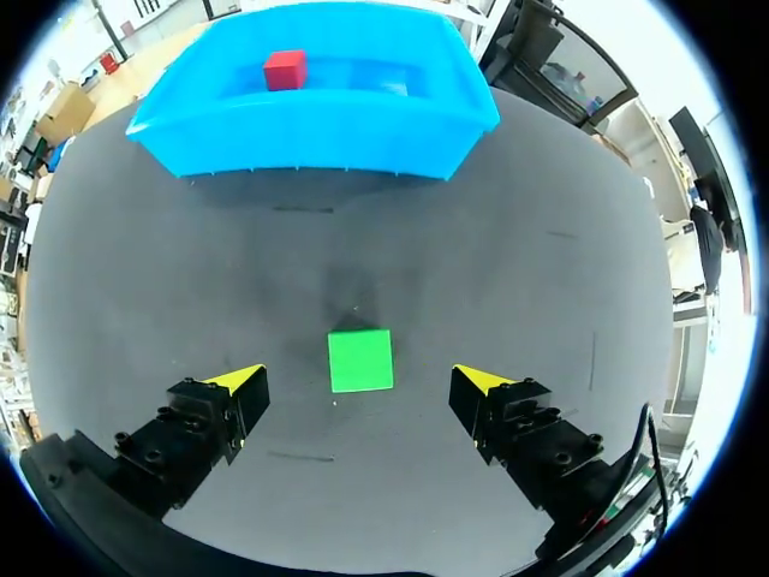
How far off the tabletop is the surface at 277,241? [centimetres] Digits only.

0.0

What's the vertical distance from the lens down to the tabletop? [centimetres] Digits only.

14.7

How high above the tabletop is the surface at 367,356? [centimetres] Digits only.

2.9

